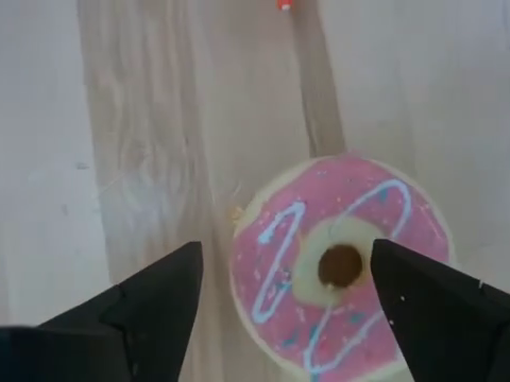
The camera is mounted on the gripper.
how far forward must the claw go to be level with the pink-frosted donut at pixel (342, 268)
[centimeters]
0.8 cm
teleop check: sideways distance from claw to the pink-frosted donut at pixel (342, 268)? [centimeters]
1.9 cm right
